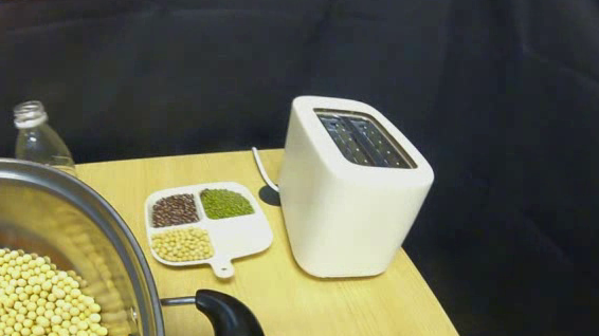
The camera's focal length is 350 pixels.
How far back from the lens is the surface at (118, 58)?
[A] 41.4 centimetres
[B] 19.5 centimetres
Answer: A
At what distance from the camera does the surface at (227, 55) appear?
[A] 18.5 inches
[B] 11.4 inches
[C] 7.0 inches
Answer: A
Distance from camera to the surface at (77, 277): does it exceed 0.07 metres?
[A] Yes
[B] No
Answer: A
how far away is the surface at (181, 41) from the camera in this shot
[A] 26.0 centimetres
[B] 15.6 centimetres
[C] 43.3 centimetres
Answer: C
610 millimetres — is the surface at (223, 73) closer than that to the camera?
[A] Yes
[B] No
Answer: A
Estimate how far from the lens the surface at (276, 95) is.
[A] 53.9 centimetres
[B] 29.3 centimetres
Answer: A
